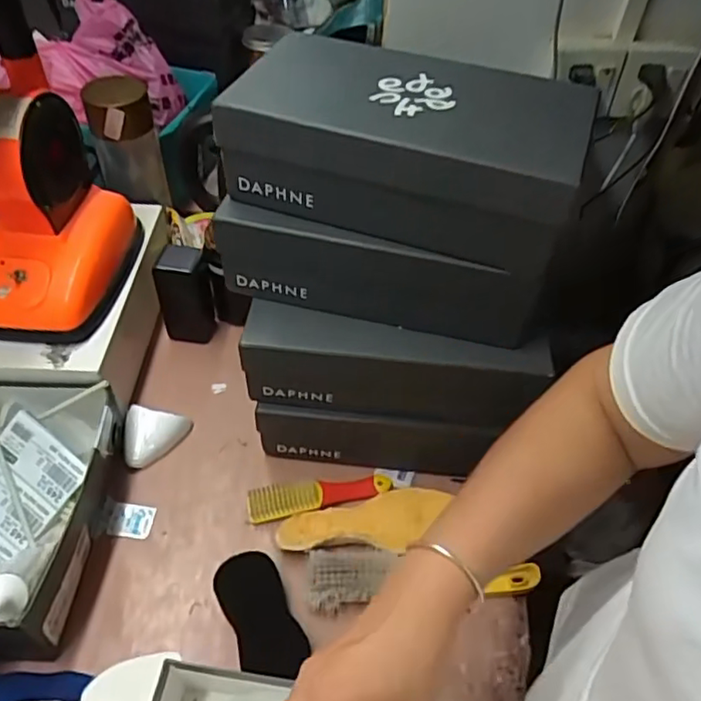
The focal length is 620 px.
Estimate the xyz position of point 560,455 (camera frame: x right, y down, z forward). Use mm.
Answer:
(136, 68, 400)

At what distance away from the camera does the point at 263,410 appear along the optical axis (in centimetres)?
65.0

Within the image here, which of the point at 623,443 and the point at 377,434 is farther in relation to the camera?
the point at 377,434

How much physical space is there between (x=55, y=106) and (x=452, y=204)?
42.9 centimetres

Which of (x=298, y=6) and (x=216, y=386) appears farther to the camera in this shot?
(x=298, y=6)

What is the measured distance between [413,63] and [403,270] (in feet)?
0.607

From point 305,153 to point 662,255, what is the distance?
1.898 ft

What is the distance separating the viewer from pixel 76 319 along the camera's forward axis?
68.0 centimetres

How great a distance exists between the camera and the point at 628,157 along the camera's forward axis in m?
0.795

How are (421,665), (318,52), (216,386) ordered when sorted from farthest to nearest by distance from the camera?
(216,386)
(318,52)
(421,665)

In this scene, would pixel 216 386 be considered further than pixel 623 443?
Yes

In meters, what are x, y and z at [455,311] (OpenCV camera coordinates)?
(0.097, -0.036, 0.566)

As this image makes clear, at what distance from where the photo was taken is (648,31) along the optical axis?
759mm

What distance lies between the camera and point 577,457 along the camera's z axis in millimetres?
404

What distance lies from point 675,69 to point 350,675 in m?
0.794

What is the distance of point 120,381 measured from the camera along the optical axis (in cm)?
72.4

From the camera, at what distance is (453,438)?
0.652 m

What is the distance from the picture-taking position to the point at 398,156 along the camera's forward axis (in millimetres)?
471

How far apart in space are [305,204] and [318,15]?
0.890 m

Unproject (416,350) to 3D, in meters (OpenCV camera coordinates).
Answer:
(0.062, 0.000, 0.577)

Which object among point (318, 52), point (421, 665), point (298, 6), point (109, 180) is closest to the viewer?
point (421, 665)

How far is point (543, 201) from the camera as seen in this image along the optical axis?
18.08 inches

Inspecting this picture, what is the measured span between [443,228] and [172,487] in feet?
1.369
